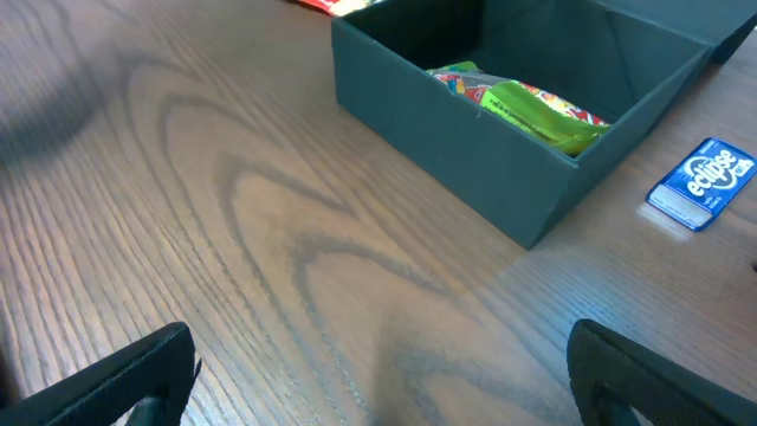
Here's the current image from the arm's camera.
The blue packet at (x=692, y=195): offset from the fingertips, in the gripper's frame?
21.2 cm to the right, 2.5 cm down and 16.6 cm forward
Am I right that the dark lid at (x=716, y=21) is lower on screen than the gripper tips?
No
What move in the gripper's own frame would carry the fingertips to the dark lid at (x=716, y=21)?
24.7 cm to the right, 8.1 cm up and 24.0 cm forward
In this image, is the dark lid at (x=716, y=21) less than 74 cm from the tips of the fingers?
Yes
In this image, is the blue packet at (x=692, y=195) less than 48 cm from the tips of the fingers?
Yes
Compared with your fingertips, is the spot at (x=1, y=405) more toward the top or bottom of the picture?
Bottom
